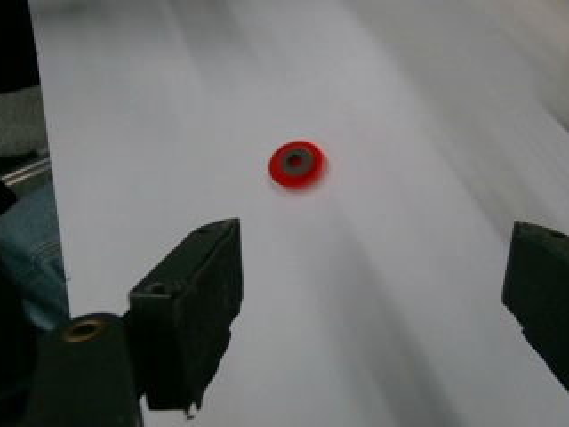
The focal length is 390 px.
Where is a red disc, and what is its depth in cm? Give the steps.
Pixel: (296, 164)
Endpoints: (269, 164), (320, 164)
Apparent span = 320 − 269 = 51 px
True span ≈ 2.8 cm
Distance = focal length × true span ÷ apparent span = 390 × 2.8 ÷ 51 = 21.4 cm
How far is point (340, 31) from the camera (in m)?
0.26
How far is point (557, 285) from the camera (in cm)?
8.0
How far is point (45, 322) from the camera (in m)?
0.30
